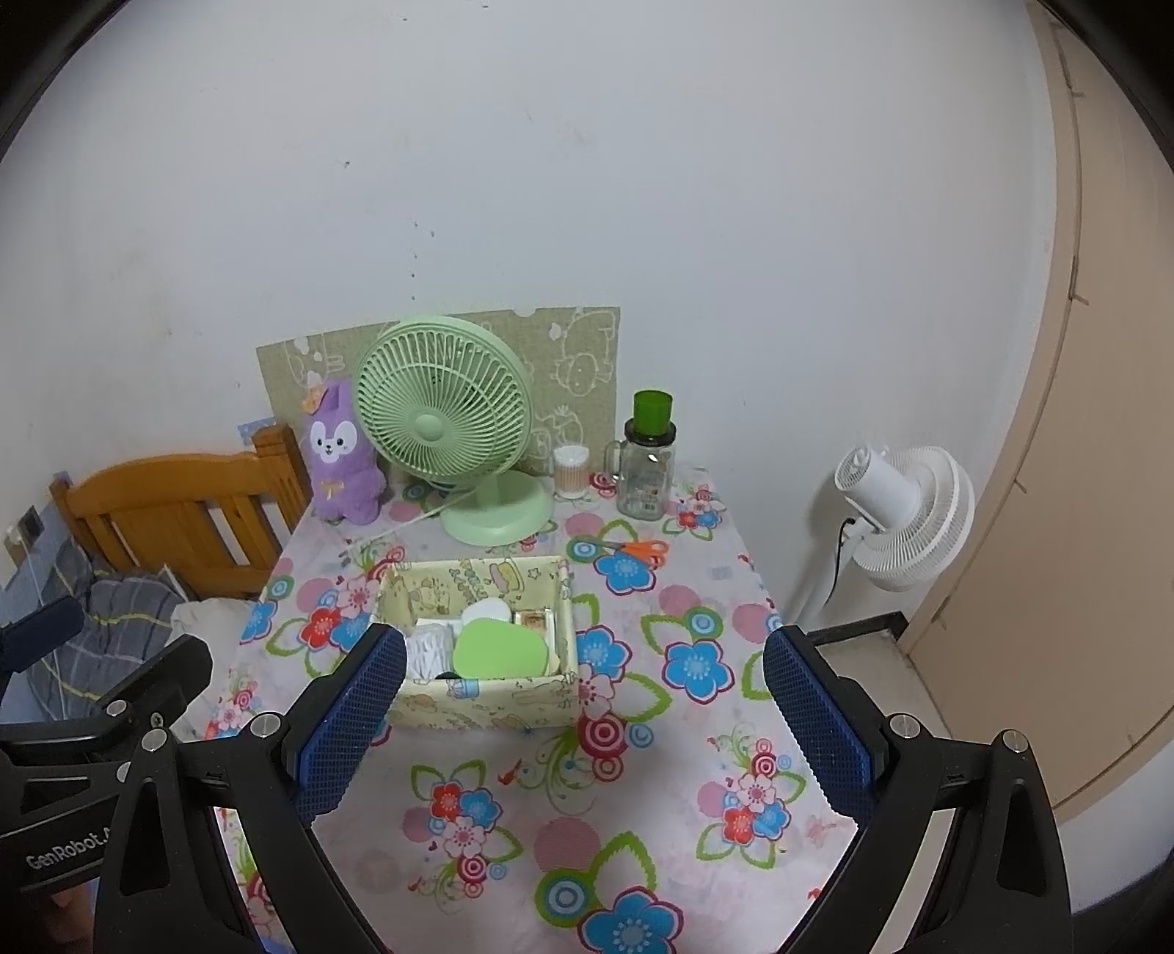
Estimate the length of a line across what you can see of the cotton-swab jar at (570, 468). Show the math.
Actual size ≈ 8.6 cm
Edges: (570, 445), (570, 499)
Size in pixels = 499 - 445 = 54 px
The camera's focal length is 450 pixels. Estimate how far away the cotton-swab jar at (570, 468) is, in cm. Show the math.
Distance = focal length · actual size / size in pixels = 450 · 8.6 / 54 = 71.7 cm
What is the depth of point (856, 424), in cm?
78.2
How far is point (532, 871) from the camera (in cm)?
29.1
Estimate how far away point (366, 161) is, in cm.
43.7
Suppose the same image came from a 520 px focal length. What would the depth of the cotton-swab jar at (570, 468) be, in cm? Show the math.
Distance = focal length · actual size / size in pixels = 520 · 8.6 / 54 = 82.8 cm
